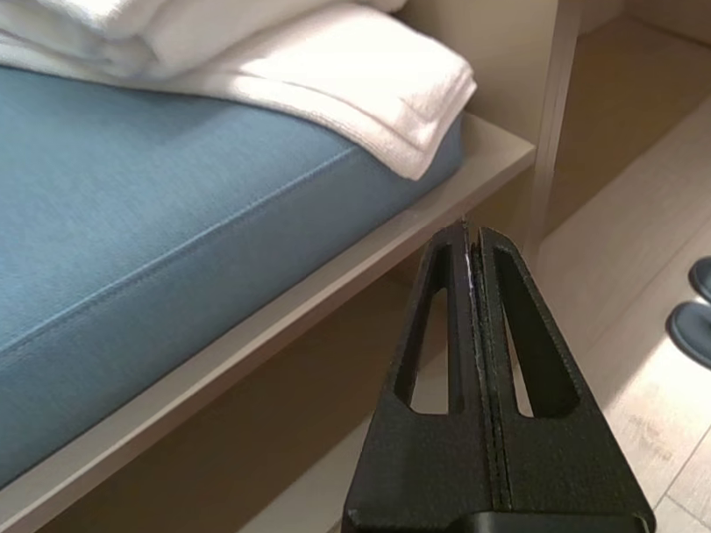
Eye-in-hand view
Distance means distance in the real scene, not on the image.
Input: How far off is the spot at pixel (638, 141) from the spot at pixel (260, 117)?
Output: 104.4 cm
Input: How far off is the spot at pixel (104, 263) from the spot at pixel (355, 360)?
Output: 49.7 cm
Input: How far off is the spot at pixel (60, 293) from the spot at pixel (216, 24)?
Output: 20.9 cm
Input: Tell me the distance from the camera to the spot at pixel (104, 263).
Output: 33.4 cm
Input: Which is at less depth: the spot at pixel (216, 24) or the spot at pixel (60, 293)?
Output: The spot at pixel (60, 293)
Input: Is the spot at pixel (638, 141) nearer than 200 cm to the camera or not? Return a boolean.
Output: True
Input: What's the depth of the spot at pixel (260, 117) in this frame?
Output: 40.5 cm
